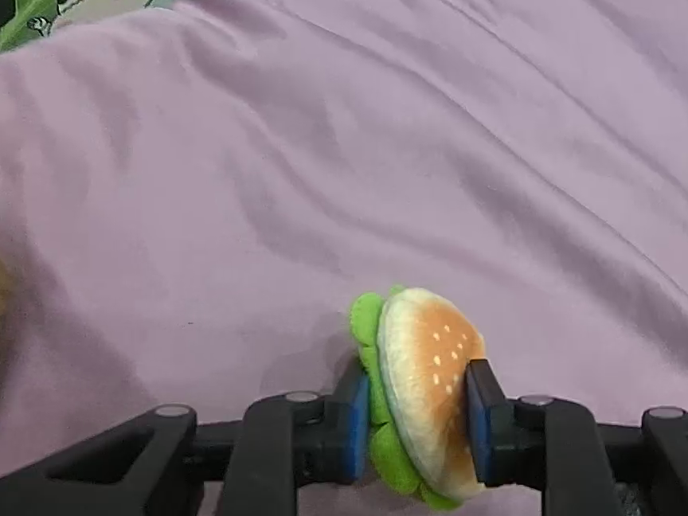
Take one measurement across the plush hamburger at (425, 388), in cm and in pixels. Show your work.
Actual size ≈ 5.6 cm
Opposite edges: (410, 288), (443, 508)
Size in the image = √((443 - 410)² + (508 - 288)²) = 222 px
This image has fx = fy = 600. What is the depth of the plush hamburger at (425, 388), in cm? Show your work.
Distance = focal length · actual size / size in the image = 600 · 5.6 / 222 = 15.1 cm
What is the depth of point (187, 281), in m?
0.187
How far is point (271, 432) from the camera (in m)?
0.089
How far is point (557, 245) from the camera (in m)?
0.235
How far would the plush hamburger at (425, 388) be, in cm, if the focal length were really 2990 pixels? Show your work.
Distance = focal length · actual size / size in the image = 2990 · 5.6 / 222 = 75.4 cm
